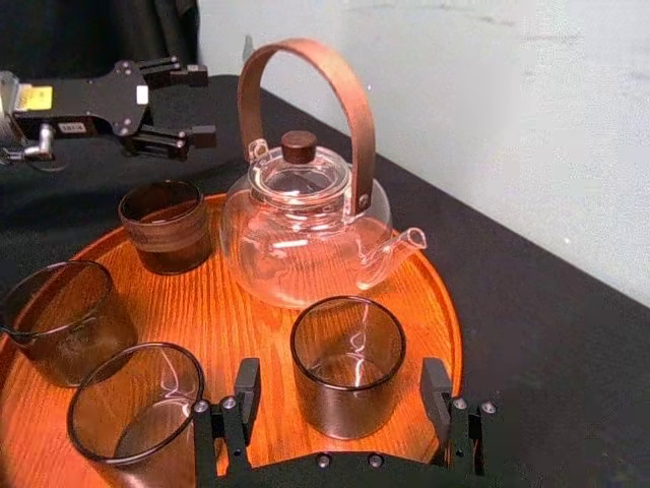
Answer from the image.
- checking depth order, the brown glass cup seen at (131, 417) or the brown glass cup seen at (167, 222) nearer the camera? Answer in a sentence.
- Comparing the brown glass cup seen at (131, 417) with the brown glass cup seen at (167, 222), the nearer to the camera is the brown glass cup seen at (131, 417).
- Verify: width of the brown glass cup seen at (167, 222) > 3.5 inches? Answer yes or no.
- No.
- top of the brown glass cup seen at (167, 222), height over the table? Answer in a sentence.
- The top of the brown glass cup seen at (167, 222) is 2.5 inches above the table.
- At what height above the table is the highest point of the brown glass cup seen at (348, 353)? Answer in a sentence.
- Measured up from the table, the highest point of the brown glass cup seen at (348, 353) is at 2.5 inches.
